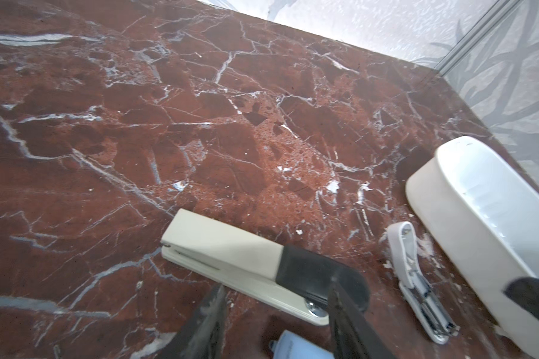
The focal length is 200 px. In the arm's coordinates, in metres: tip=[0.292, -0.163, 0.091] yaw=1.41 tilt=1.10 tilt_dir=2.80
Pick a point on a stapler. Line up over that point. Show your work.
Stapler: pixel (286, 276)
Going straight down, the gripper lands at: (240, 309)
Offset right in the image ~ 0.019 m
Offset up in the image ~ 0.013 m
Image right, in the arm's axes = (cos(yaw), sin(yaw)) = (cos(1.41), sin(1.41)) = (0.160, 0.987)
Image up, in the arm's axes = (-sin(yaw), cos(yaw)) = (-0.987, 0.160)
Move = offset right * image right + offset up * image up = 0.019 * (0.160, 0.987) + 0.013 * (-0.987, 0.160) = (-0.010, 0.021) m
Goal = tip + move = (0.292, -0.163) + (-0.010, 0.021) = (0.282, -0.142) m
Length of the move = sqrt((-0.010)**2 + 0.021**2) = 0.023 m
Lined up before moving (within 0.02 m)? 0.023 >= 0.02, so no
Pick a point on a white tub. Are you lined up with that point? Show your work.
White tub: pixel (472, 210)
Going straight down, the gripper lands at: (240, 309)
Offset right in the image ~ 0.222 m
Offset up in the image ~ 0.079 m
Image right, in the arm's axes = (cos(yaw), sin(yaw)) = (cos(1.41), sin(1.41)) = (0.160, 0.987)
Image up, in the arm's axes = (-sin(yaw), cos(yaw)) = (-0.987, 0.160)
Move = offset right * image right + offset up * image up = 0.222 * (0.160, 0.987) + 0.079 * (-0.987, 0.160) = (-0.042, 0.232) m
Goal = tip + move = (0.292, -0.163) + (-0.042, 0.232) = (0.250, 0.069) m
Length of the move = sqrt((-0.042)**2 + 0.232**2) = 0.236 m
Lined up (within 0.02 m)? 0.236 >= 0.02, so no
